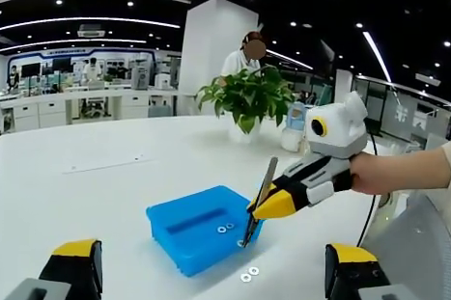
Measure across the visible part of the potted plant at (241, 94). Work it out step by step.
Real span ≈ 22.7 cm
Edges: (230, 75), (259, 125)
Apparent span = √((259 - 230)² + (125 - 75)²) = 58 px
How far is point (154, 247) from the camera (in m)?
0.283
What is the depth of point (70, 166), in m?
0.477
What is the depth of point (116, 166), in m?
0.525
